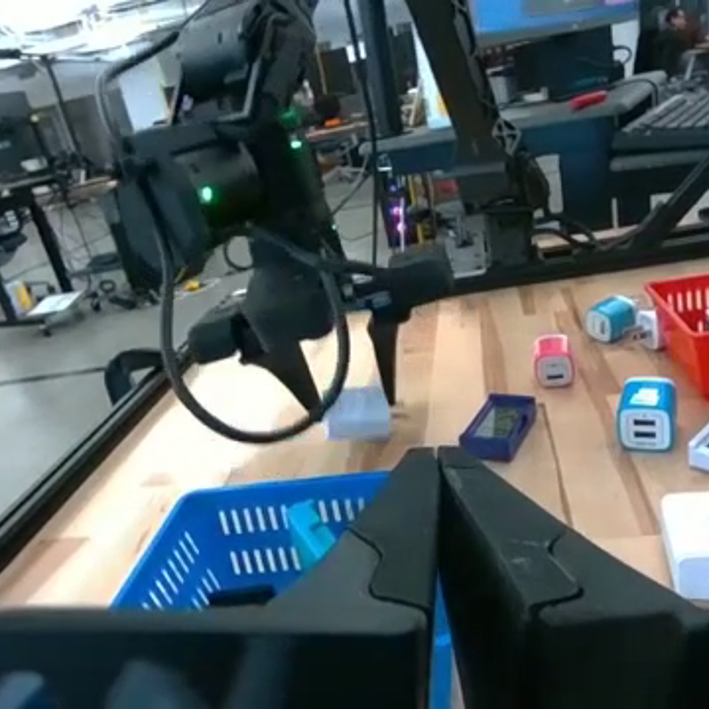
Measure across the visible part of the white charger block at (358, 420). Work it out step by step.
True size: about 3.8 cm
Endpoints: (358, 388), (358, 440)
Size in the image = 440 - 388 = 52 px
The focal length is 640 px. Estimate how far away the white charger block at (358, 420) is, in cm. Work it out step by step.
Depth = focal length * true size / size in the image = 640 * 3.8 / 52 = 46.8 cm
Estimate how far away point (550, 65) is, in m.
1.21
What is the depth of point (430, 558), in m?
0.07
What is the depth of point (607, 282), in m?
0.68
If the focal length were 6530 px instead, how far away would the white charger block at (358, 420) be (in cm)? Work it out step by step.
Depth = focal length * true size / size in the image = 6530 * 3.8 / 52 = 477.2 cm
